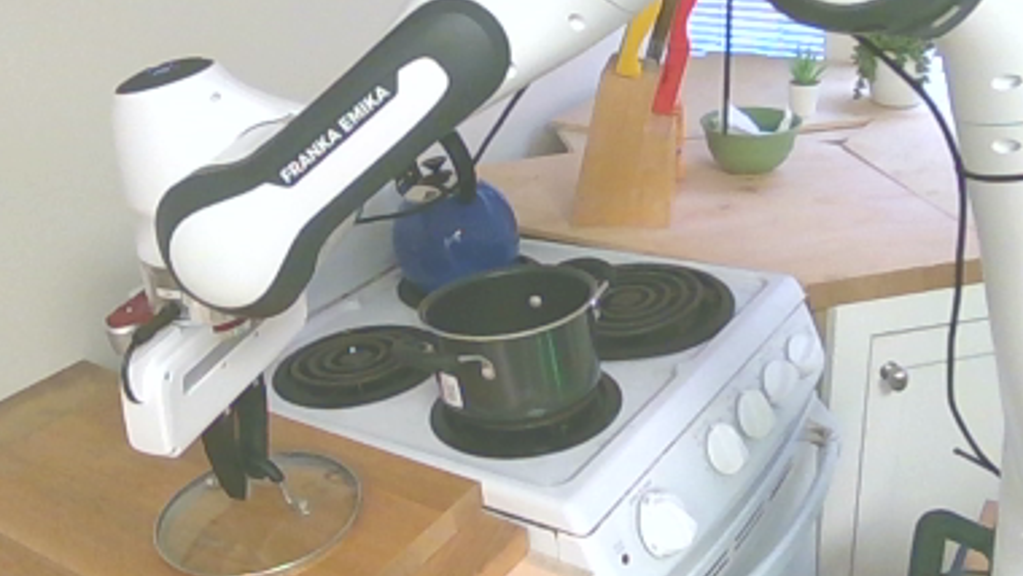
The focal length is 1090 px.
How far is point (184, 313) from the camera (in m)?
0.771
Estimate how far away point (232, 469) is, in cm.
85.7
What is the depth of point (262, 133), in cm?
70.8
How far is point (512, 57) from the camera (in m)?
0.602
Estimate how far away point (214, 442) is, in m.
0.843
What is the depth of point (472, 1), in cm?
59.1
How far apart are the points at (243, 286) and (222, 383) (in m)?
0.189
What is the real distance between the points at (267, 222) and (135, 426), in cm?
22.1
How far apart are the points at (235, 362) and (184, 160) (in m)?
0.175
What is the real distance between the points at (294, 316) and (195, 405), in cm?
14.0
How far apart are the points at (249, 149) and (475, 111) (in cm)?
15.7
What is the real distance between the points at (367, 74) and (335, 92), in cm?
2.3
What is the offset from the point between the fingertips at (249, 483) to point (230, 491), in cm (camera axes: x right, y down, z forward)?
-1.1, 0.3, -1.7
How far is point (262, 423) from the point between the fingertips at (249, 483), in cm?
5.3
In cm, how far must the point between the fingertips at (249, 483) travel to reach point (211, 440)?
7.0
